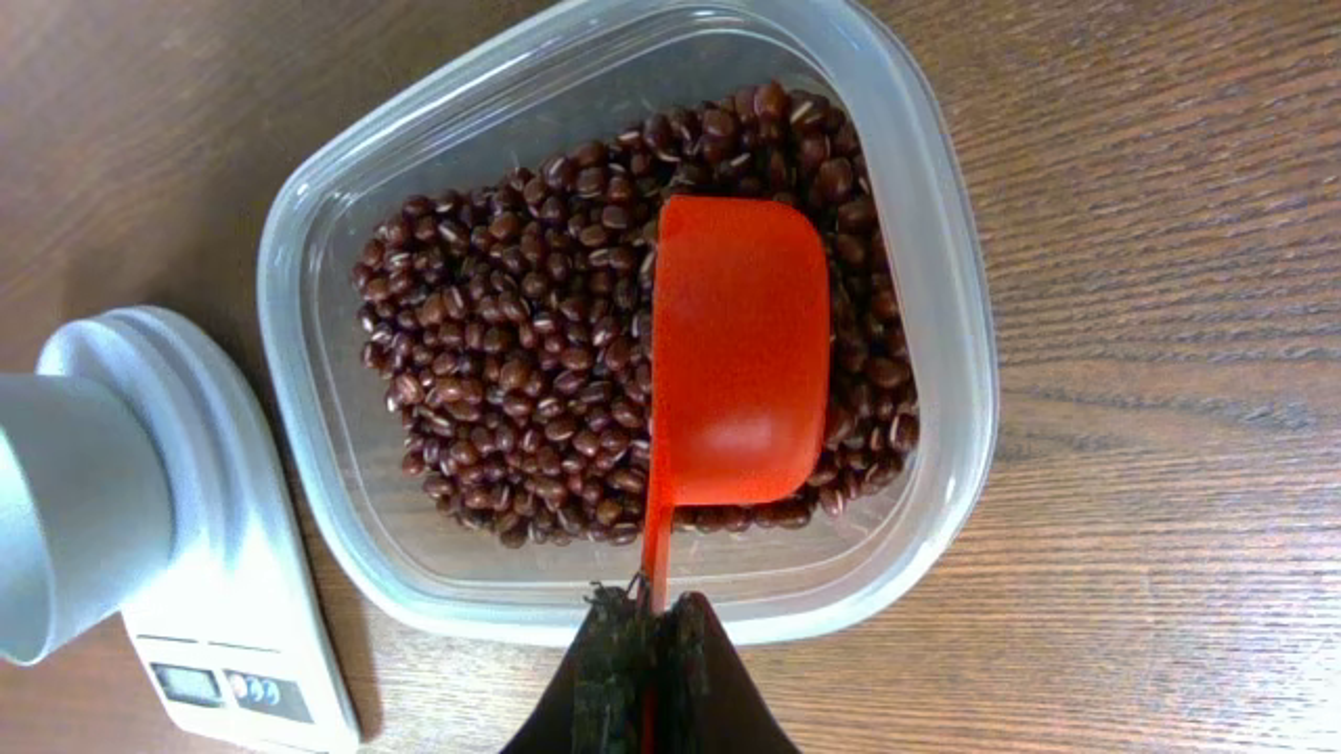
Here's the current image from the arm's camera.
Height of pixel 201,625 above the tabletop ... 23 millimeters.
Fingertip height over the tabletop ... 101 millimeters.
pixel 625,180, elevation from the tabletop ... 44 millimeters.
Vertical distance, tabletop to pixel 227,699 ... 17 millimeters.
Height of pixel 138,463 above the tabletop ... 51 millimeters.
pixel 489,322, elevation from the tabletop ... 52 millimeters.
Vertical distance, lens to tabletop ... 177 millimeters.
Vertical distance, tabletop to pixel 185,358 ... 25 millimeters.
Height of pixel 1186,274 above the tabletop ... 0 millimeters.
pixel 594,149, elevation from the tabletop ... 45 millimeters.
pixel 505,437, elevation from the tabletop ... 53 millimeters.
